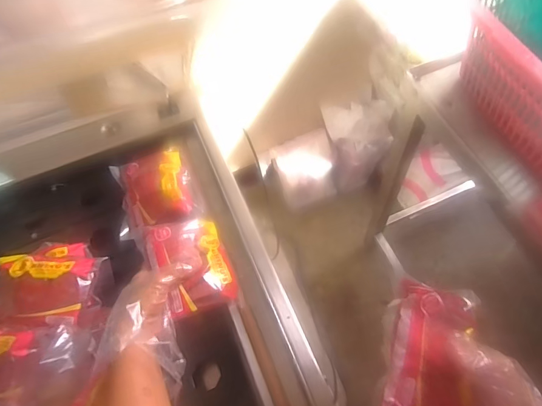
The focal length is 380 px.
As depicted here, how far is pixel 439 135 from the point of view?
2.140 feet

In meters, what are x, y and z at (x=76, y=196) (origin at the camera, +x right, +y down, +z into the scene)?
(-0.338, -0.012, 0.685)

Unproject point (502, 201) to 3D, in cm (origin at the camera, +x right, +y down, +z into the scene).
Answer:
(35.2, -0.2, 54.9)

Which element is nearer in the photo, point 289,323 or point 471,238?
point 289,323

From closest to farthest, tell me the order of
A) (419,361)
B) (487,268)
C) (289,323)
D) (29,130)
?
1. (419,361)
2. (289,323)
3. (29,130)
4. (487,268)

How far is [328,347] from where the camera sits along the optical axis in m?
1.376

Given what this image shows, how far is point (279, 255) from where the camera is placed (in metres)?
1.297

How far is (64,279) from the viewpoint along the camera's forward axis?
507 mm

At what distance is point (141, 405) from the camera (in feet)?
1.286

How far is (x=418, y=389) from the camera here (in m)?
0.350

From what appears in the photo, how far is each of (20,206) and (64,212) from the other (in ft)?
0.237

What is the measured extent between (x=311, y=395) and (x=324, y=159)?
1046 millimetres

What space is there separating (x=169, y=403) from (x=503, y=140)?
2.037 ft

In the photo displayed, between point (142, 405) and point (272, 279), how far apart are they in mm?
210

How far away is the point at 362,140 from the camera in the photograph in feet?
4.245

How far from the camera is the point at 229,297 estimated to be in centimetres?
52.9

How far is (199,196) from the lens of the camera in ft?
2.030

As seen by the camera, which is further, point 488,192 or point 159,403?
point 488,192

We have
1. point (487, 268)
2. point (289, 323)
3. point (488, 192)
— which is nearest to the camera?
point (289, 323)

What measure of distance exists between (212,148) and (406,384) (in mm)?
446

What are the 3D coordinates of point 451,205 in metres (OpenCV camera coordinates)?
(0.670, 0.008, 1.353)

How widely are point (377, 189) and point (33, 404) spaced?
1.192 meters
